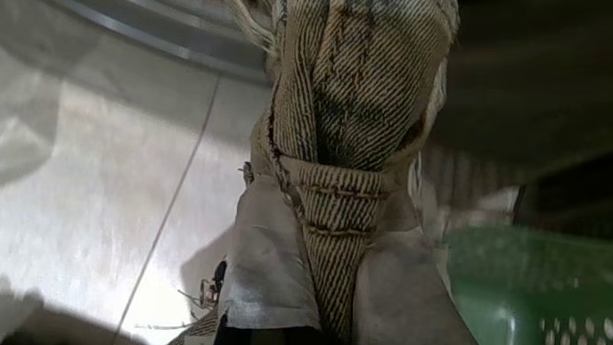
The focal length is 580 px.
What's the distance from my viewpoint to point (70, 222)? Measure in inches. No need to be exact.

28

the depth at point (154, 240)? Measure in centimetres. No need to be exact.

71

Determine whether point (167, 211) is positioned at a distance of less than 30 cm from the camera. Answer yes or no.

No

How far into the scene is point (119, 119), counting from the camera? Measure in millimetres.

735

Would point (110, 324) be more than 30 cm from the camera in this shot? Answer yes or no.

Yes

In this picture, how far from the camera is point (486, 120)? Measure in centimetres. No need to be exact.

42

